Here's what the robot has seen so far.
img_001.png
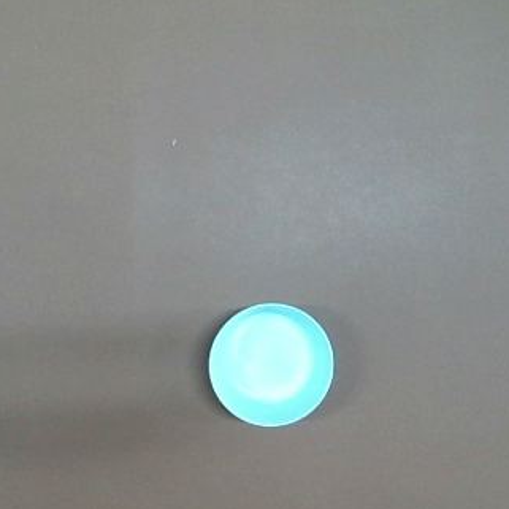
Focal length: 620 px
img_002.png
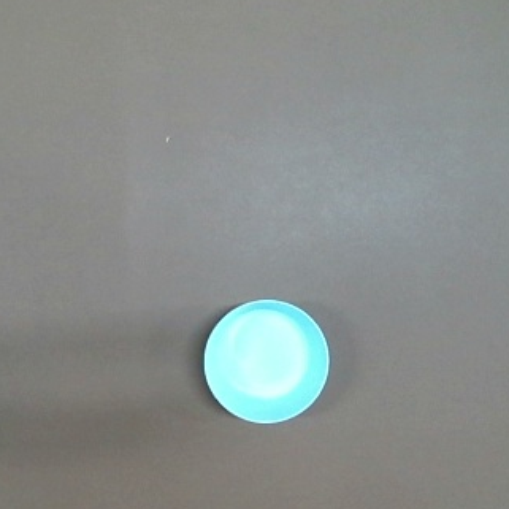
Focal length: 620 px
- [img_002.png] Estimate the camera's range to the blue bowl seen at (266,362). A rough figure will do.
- The depth is 61 centimetres.
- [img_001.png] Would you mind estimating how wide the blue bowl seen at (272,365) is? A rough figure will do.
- My estimate is 12 centimetres.
